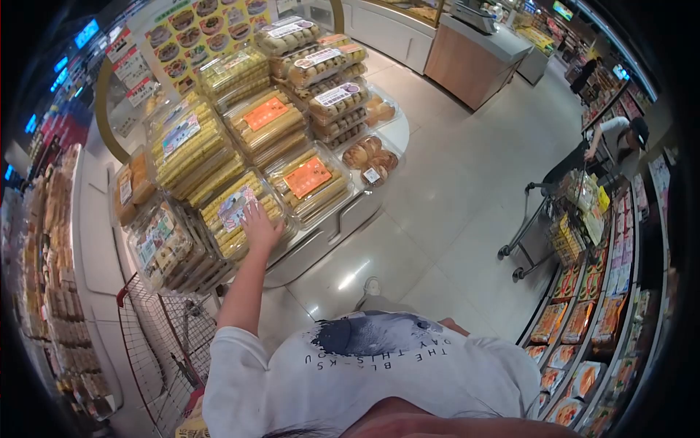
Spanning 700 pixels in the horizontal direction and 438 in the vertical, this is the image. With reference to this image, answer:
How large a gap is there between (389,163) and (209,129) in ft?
2.022

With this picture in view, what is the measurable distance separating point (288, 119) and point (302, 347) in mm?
591

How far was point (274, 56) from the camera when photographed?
1.864 feet

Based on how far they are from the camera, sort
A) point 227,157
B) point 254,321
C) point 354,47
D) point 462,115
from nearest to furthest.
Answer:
point 254,321 < point 227,157 < point 354,47 < point 462,115

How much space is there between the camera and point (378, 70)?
201.9 centimetres

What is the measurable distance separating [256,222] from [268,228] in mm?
36

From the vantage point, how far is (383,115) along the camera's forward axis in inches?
35.05

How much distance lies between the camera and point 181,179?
1.513 feet

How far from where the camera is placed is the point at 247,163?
643 millimetres

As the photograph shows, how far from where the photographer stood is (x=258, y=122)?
23.67 inches

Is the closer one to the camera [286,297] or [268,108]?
[268,108]

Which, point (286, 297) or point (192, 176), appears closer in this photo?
point (192, 176)

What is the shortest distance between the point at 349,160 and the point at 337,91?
0.827ft

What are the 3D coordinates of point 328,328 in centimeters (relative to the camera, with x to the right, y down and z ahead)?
(-2.1, 16.9, 30.7)

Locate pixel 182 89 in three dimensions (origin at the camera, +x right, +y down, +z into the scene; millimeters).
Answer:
(-576, -453, 551)

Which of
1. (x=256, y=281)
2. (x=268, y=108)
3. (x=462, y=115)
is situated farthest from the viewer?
(x=462, y=115)

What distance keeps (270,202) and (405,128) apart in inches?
25.93

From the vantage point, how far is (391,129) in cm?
88.1

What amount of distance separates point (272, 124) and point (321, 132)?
190 mm

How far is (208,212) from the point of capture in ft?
1.887

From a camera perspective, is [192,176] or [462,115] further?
[462,115]

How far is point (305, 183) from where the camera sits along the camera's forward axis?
67.0cm

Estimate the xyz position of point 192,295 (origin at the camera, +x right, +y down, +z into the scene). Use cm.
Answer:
(-50.6, 26.9, 59.5)
